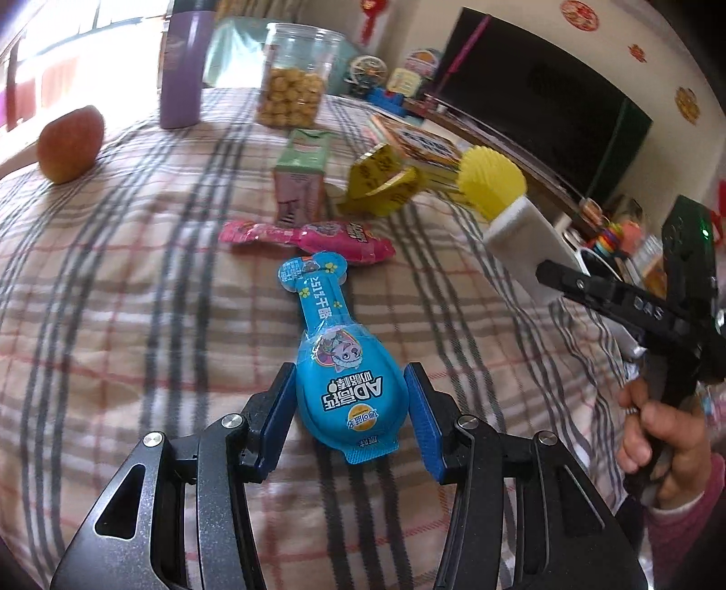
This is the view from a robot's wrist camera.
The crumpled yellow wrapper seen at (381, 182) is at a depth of 18.9 centimeters.
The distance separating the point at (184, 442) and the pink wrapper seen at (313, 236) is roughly 12.5 centimeters.
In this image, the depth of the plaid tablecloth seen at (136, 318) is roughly 10.9 centimeters.
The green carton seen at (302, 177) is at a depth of 15.6 centimeters.
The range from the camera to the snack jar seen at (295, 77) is 26.5 centimeters.
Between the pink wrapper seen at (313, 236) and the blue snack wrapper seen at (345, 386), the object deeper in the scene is the pink wrapper.
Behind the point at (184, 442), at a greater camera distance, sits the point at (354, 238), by 9.9 centimeters.
